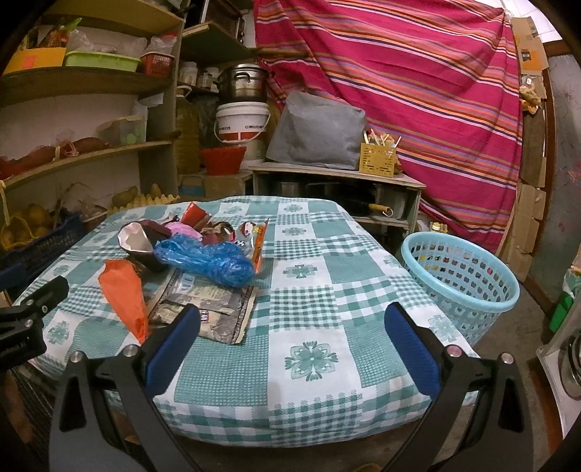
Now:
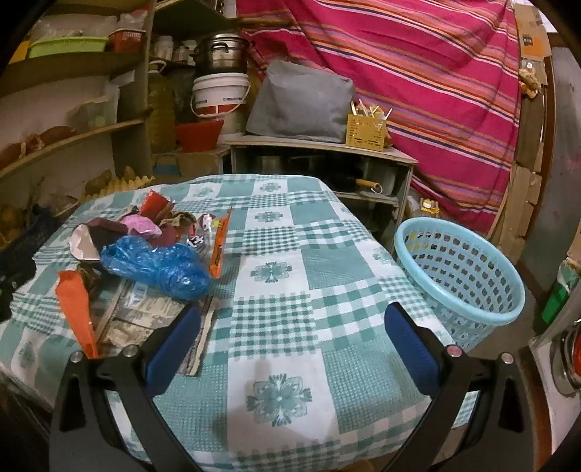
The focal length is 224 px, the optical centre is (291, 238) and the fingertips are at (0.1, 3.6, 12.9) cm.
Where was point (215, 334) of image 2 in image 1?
[257, 313]
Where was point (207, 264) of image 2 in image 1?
[250, 259]
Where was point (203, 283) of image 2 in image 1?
[250, 270]
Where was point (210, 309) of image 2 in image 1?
[251, 295]
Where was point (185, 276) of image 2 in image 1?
[237, 264]
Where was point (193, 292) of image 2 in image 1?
[242, 278]
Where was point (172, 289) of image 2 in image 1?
[223, 274]
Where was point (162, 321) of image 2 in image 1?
[210, 303]
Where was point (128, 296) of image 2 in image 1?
[175, 285]
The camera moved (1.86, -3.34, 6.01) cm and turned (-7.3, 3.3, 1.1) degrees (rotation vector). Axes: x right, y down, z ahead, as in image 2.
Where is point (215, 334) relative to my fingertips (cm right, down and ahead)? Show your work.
Same point in image 1: (257, 313)
Lens distortion: too large to triangulate
Depth by eye ≈ 18.3 cm
Right of the camera ≈ -6.9 cm
Down from the camera ≈ 8.8 cm
From the fingertips = (right, down, depth) - fingertips = (-6.9, 8.8, 18.3) - (0.1, 3.6, 12.9) = (-7.0, 5.2, 5.4) cm
Is that point where the fingertips would close? no
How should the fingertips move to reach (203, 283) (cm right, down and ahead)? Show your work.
Same point in image 1: (250, 270)
Lens distortion: small
Without the rotation = (250, 270) rotated by (7.3, -3.3, -1.1) degrees = (237, 242)
Parallax in y = 242 - 283 = -41 px
Pixels from centre = 242 - 238 = 4 px
Depth = (focal length · move down - pixels from centre · move ahead) / parallax = (224 · (-3.34) - 4 · 6.01) / (-41) = (-748.16 - 24.04) / (-41) = -772.2 / (-41) = 18.8 cm
Right of the camera ≈ -7.9 cm
Down from the camera ≈ 4.0 cm
From the fingertips = (right, down, depth) - fingertips = (-7.9, 4.0, 18.8) - (0.1, 3.6, 12.9) = (-8.0, 0.4, 5.9) cm
Is that point where the fingertips would close? no
